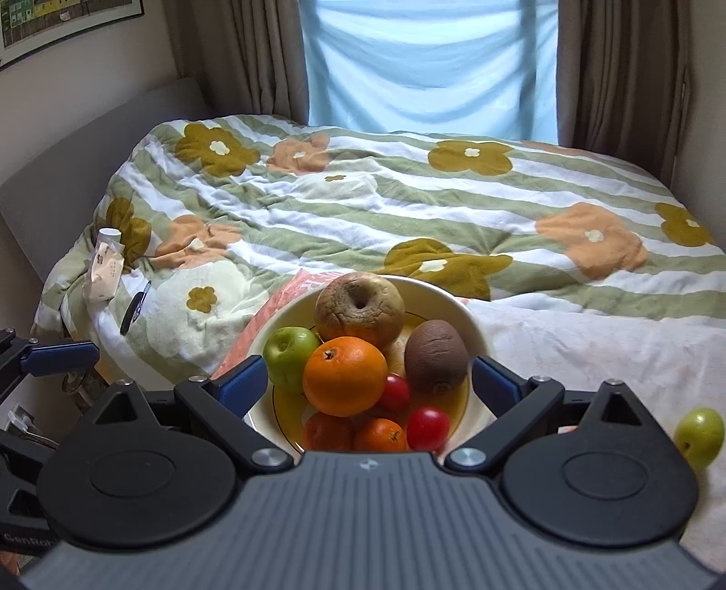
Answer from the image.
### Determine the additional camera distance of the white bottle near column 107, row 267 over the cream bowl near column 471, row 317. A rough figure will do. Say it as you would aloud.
Seventeen inches.

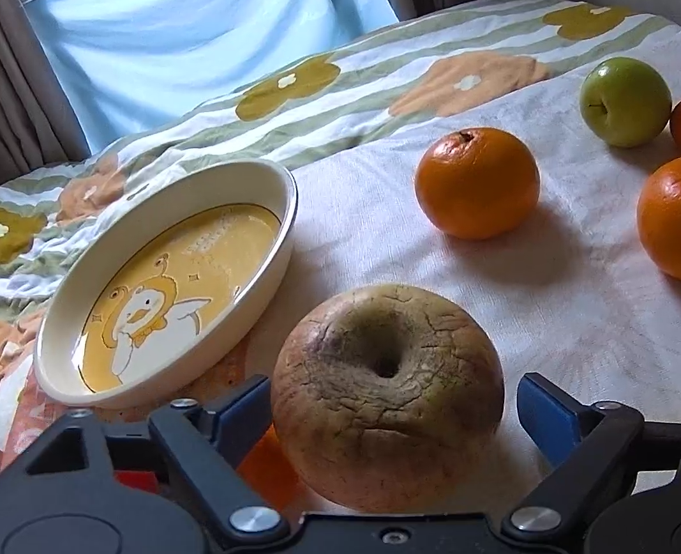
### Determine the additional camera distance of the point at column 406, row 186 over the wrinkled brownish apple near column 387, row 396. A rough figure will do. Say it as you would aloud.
Seven inches.

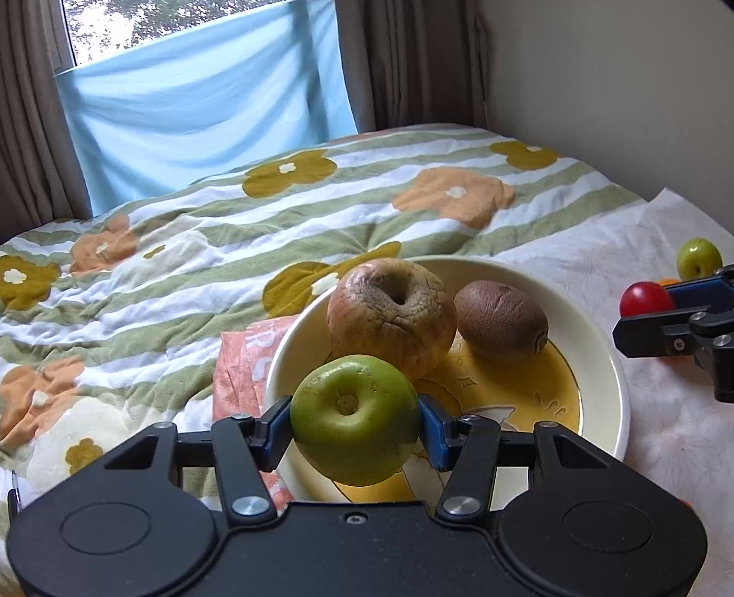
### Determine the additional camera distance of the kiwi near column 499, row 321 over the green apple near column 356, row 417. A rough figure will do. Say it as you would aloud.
Three inches.

